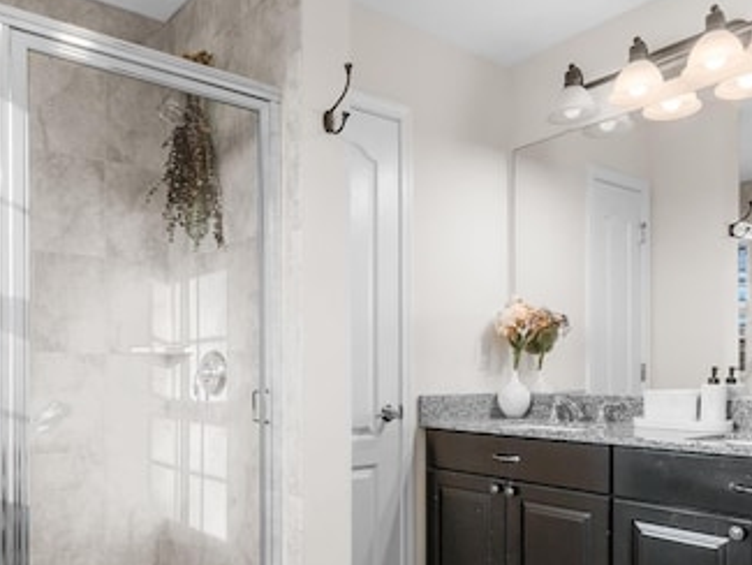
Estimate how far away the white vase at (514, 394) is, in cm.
304.1
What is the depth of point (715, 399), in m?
2.42
